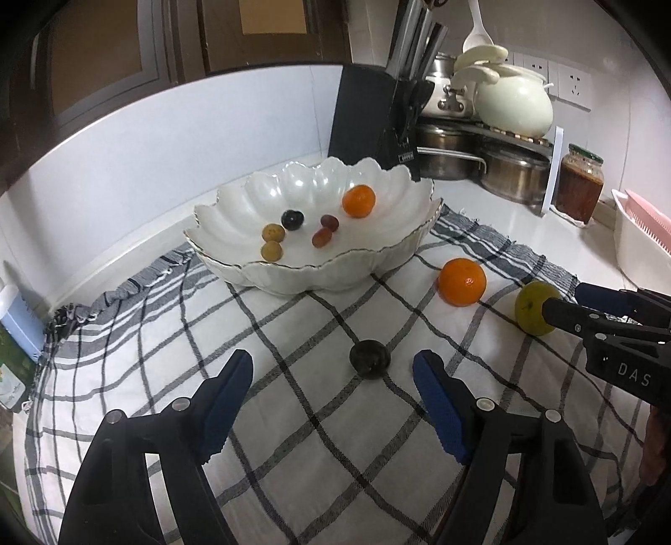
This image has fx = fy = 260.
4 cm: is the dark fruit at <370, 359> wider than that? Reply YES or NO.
NO.
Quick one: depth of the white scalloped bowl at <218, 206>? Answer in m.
0.309 m.
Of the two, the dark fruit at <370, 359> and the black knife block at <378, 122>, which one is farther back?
It would be the black knife block.
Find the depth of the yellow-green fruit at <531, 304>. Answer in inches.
Depth: 6.5 in.
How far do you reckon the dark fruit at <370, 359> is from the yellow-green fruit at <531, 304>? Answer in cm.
Looks like 14.2 cm.
